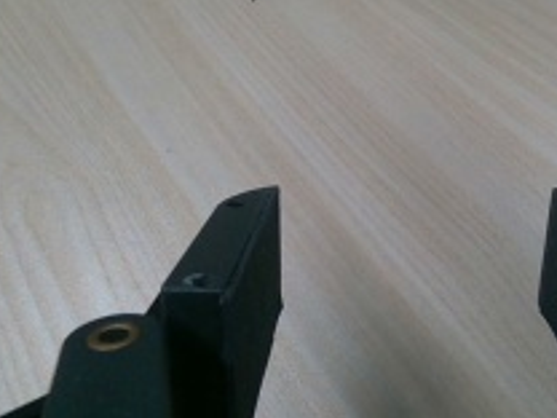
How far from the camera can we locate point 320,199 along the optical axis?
155 mm

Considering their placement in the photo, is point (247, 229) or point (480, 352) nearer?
point (247, 229)

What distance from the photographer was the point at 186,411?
0.08 metres

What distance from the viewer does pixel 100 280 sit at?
0.518 ft

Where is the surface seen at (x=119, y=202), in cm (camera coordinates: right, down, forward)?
(-4.3, -0.2, 16.8)

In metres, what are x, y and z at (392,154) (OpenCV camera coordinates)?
(0.031, -0.015, 0.157)

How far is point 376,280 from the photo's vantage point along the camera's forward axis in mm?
141

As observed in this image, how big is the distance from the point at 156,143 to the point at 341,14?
0.231 ft

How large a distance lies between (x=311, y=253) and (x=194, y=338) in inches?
3.07

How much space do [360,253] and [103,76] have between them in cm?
10.3

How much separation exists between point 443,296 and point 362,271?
0.02 metres

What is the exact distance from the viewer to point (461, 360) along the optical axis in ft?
0.42

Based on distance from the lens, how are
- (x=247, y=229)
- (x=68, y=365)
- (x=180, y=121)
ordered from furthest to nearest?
1. (x=180, y=121)
2. (x=247, y=229)
3. (x=68, y=365)

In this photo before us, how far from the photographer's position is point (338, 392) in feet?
0.43

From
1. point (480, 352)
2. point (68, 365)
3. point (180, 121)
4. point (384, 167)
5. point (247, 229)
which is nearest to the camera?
point (68, 365)

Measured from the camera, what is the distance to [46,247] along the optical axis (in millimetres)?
166

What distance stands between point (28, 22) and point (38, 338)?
116mm

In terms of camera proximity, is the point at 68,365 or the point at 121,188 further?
the point at 121,188

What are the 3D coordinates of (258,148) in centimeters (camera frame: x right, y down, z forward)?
(-0.5, -1.7, 16.6)

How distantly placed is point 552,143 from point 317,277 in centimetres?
7.2

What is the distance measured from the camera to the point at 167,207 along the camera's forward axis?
0.16 m

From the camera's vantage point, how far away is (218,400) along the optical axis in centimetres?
7.4
